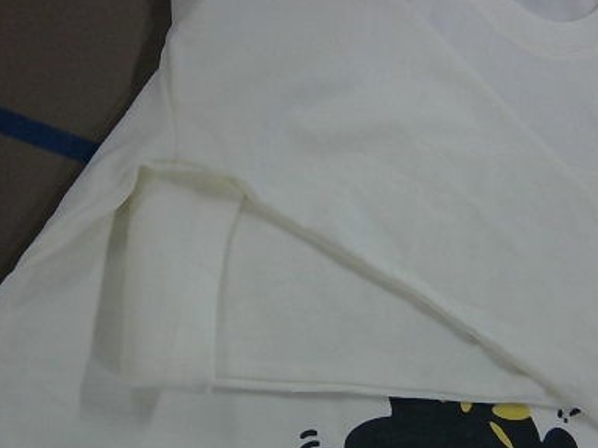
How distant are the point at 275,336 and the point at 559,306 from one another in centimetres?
19.2

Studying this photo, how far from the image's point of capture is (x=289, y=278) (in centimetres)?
33.4

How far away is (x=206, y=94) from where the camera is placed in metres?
0.326

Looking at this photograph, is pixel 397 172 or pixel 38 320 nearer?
pixel 38 320

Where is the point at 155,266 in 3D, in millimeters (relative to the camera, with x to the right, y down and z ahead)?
(-59, 17, 300)

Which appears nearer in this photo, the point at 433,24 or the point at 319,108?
the point at 319,108

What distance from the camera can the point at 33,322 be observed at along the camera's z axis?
0.888 feet

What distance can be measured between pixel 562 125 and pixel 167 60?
0.259m

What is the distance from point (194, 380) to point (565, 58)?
12.59 inches

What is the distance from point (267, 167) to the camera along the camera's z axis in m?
0.337

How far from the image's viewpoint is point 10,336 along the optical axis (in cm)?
26.6

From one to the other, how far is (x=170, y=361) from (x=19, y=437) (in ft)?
0.208

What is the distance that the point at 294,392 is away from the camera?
0.325m

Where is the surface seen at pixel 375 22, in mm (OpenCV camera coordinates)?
(40, -105, 385)

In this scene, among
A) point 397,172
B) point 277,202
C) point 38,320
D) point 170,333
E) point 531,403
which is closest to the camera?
point 38,320

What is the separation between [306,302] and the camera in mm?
336

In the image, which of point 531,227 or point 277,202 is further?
point 531,227

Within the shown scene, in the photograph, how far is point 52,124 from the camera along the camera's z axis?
289mm

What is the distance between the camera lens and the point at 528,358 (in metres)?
0.403

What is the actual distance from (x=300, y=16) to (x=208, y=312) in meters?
0.153

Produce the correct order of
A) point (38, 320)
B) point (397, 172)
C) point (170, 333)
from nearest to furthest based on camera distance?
point (38, 320) < point (170, 333) < point (397, 172)

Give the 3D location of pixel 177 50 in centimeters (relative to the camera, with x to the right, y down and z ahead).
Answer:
(-5.3, -7.5, 32.2)

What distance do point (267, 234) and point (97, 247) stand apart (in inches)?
3.08
